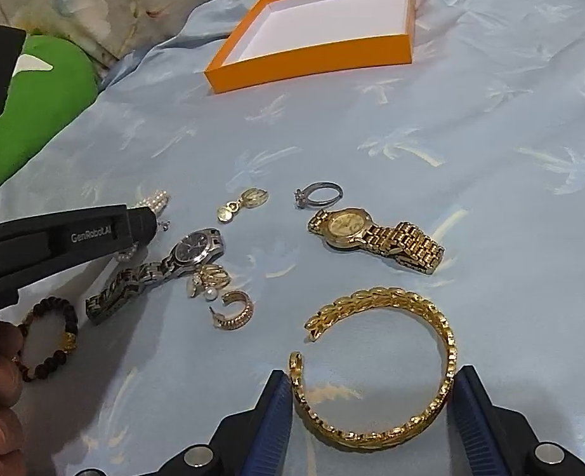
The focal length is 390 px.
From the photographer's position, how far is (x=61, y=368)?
0.587 feet

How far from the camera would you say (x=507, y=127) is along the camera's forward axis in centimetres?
20.7

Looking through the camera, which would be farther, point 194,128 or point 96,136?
point 96,136

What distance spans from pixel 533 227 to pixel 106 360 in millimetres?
209

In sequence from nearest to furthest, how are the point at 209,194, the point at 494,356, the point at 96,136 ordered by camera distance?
the point at 494,356
the point at 209,194
the point at 96,136

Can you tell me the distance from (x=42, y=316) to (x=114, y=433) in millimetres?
122

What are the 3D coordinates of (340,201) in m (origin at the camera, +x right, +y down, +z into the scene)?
(0.024, -0.019, 0.199)

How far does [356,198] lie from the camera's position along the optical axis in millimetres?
197

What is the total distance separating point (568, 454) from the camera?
0.181 ft

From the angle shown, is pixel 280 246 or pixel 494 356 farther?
pixel 280 246

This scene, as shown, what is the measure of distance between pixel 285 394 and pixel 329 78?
0.29 meters

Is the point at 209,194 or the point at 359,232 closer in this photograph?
the point at 359,232

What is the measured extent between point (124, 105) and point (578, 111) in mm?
497

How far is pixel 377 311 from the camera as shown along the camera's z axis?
14.4 cm

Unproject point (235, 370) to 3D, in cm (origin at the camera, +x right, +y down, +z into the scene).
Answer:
(-2.4, 5.0, 14.5)

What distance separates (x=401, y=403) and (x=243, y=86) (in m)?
0.35

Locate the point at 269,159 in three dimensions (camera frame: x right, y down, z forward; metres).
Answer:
(-0.016, -0.051, 0.252)

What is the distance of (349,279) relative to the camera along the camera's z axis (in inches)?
6.27

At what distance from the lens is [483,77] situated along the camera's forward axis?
0.856 feet

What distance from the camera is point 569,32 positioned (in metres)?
0.28

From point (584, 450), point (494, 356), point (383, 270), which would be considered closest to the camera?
point (584, 450)

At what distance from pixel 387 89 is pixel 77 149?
0.38 m

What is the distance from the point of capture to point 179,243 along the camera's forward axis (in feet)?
0.68
